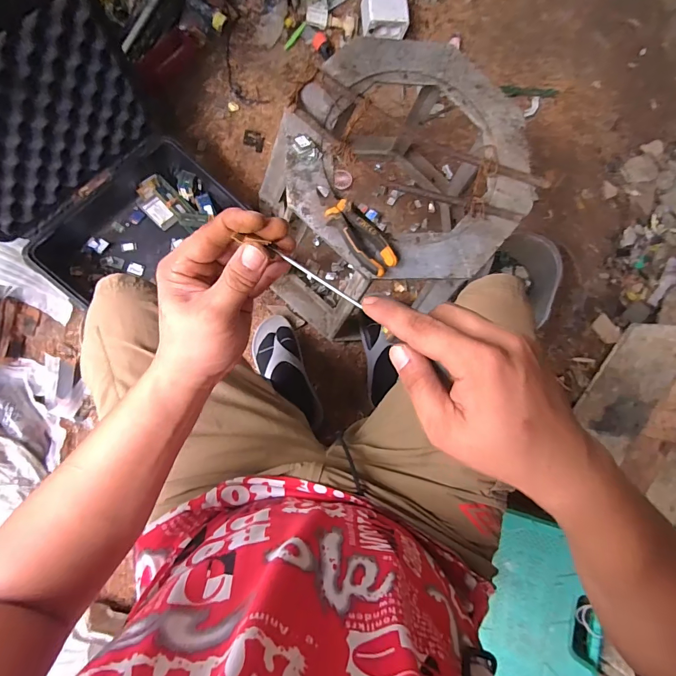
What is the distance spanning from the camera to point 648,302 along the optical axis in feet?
3.67

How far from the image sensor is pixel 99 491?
0.27m

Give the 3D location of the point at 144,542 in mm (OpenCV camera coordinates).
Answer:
(-196, 207, 389)

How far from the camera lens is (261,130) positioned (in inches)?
37.45

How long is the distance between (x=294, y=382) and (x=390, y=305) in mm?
627

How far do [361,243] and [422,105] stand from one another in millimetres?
387

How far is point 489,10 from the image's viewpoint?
3.574 ft

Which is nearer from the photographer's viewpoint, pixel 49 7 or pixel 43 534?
pixel 43 534

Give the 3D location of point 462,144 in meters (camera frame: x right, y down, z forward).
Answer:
(0.325, -0.505, 1.005)

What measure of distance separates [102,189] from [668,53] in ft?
5.41

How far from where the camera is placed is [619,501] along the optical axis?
0.699 feet

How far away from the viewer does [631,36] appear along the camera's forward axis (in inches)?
46.07

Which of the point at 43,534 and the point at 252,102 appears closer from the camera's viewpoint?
the point at 43,534

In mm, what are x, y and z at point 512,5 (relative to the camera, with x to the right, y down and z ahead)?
(513, -980, 1134)

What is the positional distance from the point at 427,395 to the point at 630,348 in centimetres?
98.3

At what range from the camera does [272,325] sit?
88.8 cm

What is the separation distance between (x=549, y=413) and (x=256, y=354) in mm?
744

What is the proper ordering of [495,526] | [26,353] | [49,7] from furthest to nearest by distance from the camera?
[26,353] → [49,7] → [495,526]

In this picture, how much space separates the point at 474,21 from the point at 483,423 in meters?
1.29

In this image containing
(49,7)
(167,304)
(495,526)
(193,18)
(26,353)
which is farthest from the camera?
(193,18)

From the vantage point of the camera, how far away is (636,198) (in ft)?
3.57

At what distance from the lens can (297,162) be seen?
0.57 meters

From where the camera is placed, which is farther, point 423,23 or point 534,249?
point 423,23
